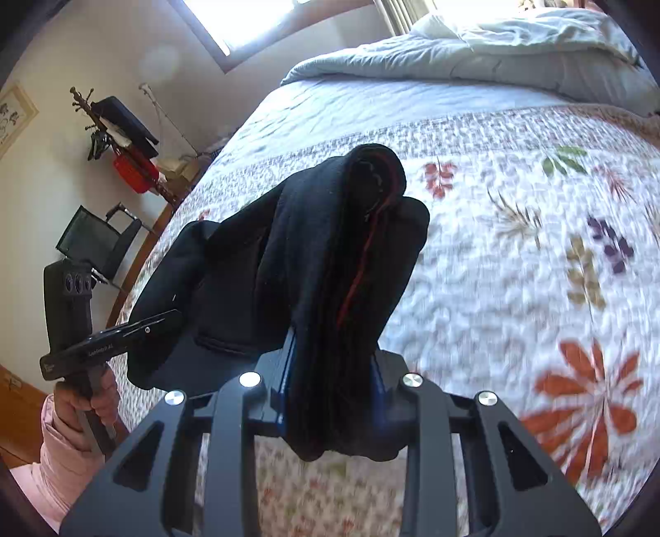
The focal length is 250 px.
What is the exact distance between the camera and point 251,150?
0.794 metres

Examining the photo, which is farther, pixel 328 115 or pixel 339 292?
pixel 328 115

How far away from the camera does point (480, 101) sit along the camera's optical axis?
412 mm

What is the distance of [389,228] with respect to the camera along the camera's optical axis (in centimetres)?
10.2

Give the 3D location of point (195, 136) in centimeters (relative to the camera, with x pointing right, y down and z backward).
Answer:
(-140.0, -138.3, -205.3)

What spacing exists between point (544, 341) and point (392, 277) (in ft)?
0.618

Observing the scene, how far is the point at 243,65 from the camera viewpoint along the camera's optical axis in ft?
4.709

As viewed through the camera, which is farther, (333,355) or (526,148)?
(526,148)

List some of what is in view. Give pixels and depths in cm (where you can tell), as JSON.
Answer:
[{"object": "coat rack", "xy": [101, 125]}, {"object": "black chair", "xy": [98, 244]}, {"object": "pants", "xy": [330, 231], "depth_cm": 9.4}]

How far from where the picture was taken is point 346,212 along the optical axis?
9.8 centimetres

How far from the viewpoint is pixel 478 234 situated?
254 mm

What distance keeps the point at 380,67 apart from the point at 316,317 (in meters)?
0.968

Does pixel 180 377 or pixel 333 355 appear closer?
pixel 333 355

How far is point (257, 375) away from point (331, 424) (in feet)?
0.122

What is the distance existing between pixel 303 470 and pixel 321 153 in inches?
23.45

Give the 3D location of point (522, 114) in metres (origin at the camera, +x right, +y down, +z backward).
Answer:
(0.381, -0.313, -0.324)

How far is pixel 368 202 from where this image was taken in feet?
0.330

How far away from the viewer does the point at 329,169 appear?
10.8cm
